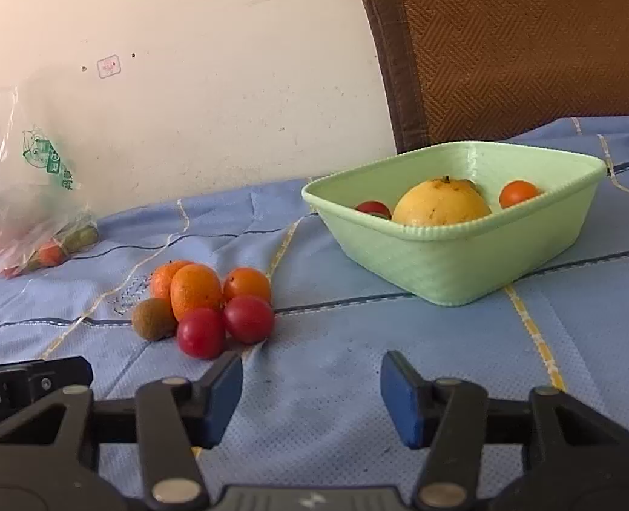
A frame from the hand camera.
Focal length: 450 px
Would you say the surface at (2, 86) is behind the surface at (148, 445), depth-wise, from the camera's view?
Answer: yes
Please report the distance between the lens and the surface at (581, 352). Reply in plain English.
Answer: The camera is 18.0 centimeters from the surface at (581, 352).
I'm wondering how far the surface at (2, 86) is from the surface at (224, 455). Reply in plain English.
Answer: approx 63.6 centimeters
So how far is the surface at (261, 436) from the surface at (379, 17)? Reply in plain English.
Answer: Roughly 40.1 centimeters.
